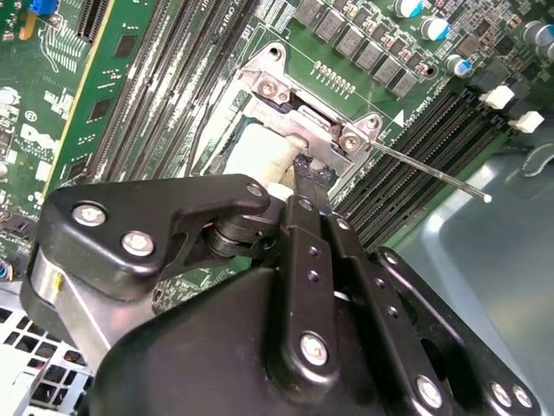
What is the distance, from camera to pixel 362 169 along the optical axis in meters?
0.18

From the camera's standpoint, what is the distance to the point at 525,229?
5.74 inches

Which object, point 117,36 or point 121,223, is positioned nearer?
point 121,223

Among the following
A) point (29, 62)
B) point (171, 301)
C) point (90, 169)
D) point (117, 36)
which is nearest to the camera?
point (117, 36)

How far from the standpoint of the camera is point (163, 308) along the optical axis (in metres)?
0.24

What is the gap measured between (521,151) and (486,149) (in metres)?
0.01

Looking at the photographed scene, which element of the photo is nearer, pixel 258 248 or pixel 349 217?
pixel 258 248

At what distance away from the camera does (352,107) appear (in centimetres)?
16.0

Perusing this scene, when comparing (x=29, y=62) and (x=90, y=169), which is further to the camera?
(x=90, y=169)

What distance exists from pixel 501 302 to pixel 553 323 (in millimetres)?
20

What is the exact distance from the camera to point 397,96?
0.16 metres

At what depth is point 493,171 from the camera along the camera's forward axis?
0.570 ft

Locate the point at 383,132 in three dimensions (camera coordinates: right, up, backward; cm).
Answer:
(5.2, 3.6, -16.7)

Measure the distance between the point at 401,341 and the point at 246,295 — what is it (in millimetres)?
35

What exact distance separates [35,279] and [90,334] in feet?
0.07

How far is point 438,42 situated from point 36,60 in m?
0.17

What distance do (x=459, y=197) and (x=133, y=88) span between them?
0.563 feet

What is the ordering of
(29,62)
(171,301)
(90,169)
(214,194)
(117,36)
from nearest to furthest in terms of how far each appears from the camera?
1. (214,194)
2. (117,36)
3. (29,62)
4. (90,169)
5. (171,301)

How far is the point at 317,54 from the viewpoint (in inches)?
5.79

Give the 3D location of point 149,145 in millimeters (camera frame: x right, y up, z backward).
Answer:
(-62, 30, -168)

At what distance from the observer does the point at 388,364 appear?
70mm

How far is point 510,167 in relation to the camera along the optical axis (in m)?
0.17

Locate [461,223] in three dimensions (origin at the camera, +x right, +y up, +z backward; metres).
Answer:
(0.097, -0.009, -0.177)
